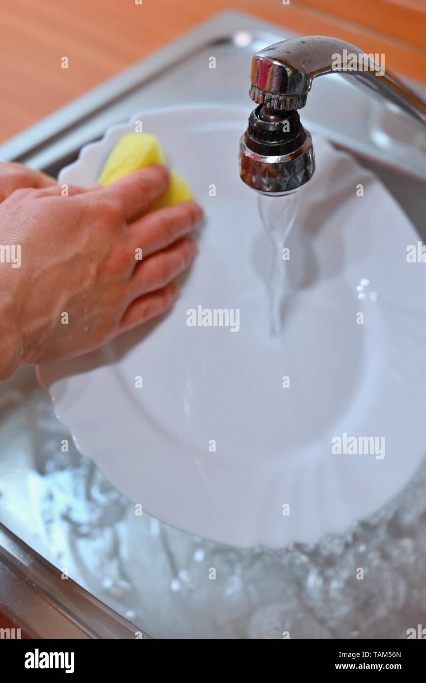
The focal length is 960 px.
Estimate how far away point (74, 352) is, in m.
0.658
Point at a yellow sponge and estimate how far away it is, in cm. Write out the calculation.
Pixel: (141, 158)
Endpoints: (114, 147), (192, 199)
Span in the image = √((192 - 114)² + (199 - 147)²) = 94 px
Actual span ≈ 6.9 cm
Depth = focal length · actual span / span in the image = 960 · 6.9 / 94 = 70.5 cm
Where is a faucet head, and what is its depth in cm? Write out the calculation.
Pixel: (275, 152)
Endpoints: (270, 108), (280, 194)
Span in the image = √((280 - 270)² + (194 - 108)²) = 87 px
Actual span ≈ 4.9 cm
Depth = focal length · actual span / span in the image = 960 · 4.9 / 87 = 54.1 cm
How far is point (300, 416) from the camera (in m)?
0.671
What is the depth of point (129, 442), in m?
0.647
